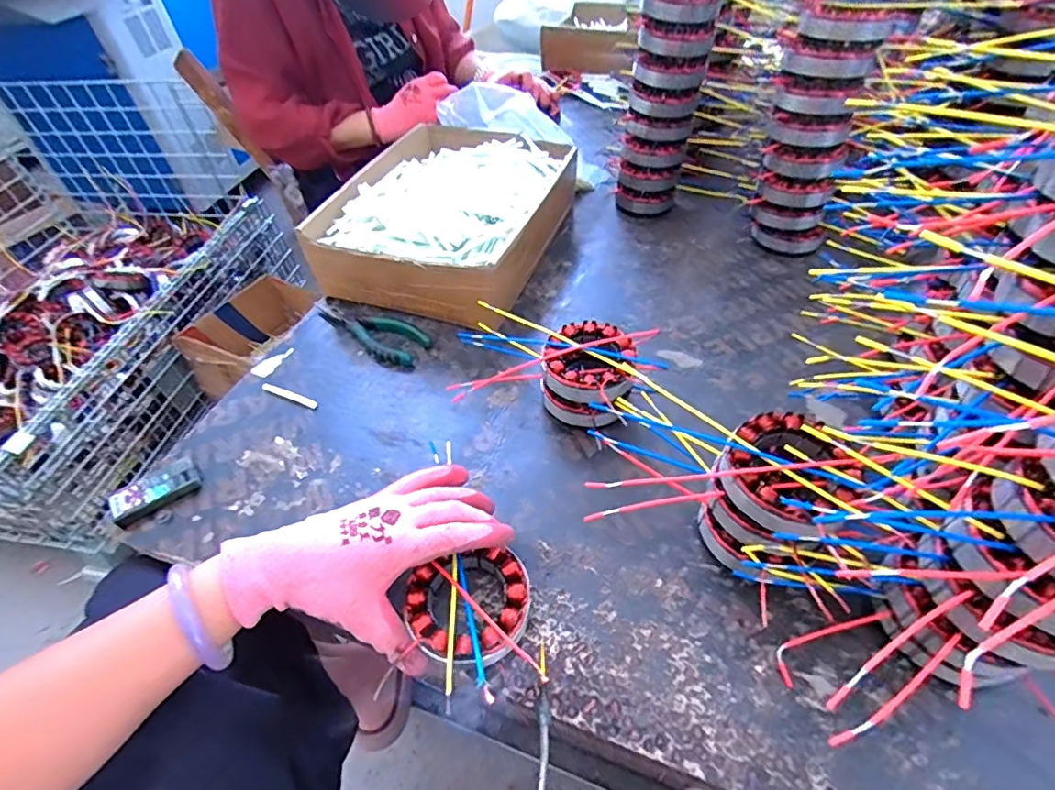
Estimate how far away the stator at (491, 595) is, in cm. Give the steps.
Opposite edges: (402, 618), (530, 581)
Physical size across the view ≈ 9.4 cm
Size in pixels = √((530 − 402)² + (618 − 581)²) = 133 px
Focal length ≈ 520 px
Depth = focal length × physical size ÷ size in pixels = 520 × 9.4 ÷ 133 = 36.8 cm
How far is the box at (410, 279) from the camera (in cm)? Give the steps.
Opposite edges: (297, 227), (562, 226)
Physical size across the view ≈ 34.2 cm
Size in pixels = √((562 − 297)² + (227 − 226)²) = 265 px
Depth = focal length × physical size ÷ size in pixels = 520 × 34.2 ÷ 265 = 67.1 cm
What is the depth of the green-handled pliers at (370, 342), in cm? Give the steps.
Opposite edges: (319, 309), (432, 347)
Physical size across the view ≈ 13.6 cm
Size in pixels = √((432 − 319)² + (347 − 309)²) = 119 px
Depth = focal length × physical size ÷ size in pixels = 520 × 13.6 ÷ 119 = 59.4 cm
